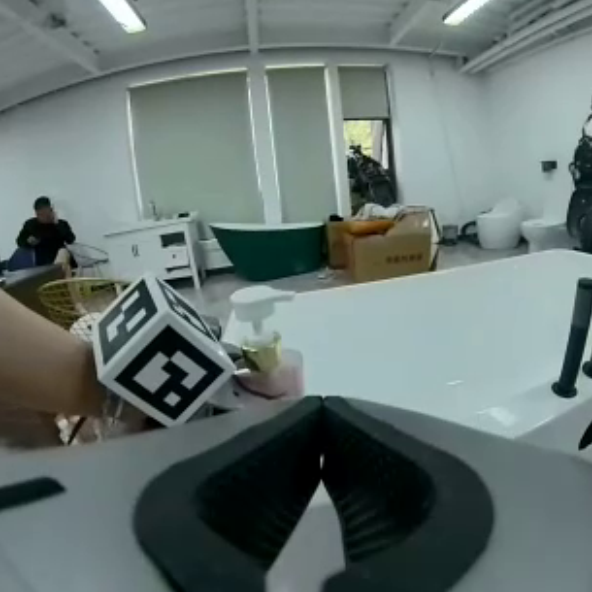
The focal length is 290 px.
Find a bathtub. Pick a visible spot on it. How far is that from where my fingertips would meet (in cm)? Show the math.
Where the fingertips would meet: pixel (309, 395), depth ≈ 10.7 cm
Bathtub: pixel (264, 253), depth ≈ 303.0 cm
Forward = object depth - fingertip depth = 303.0 - 10.7 = 292.3 cm
Right of the fingertips ≈ -65.2 cm
Down from the fingertips ≈ -10.1 cm
Distance = sqrt(forward^2 + right^2 + down^2) = sqrt(292.3^2 + (-65.2)^2 + (-10.1)^2) = 299.7 cm
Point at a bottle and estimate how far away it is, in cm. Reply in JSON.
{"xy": [274, 369], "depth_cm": 25.6}
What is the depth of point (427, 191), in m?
3.884
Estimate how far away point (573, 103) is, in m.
2.419
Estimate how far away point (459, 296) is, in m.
0.923
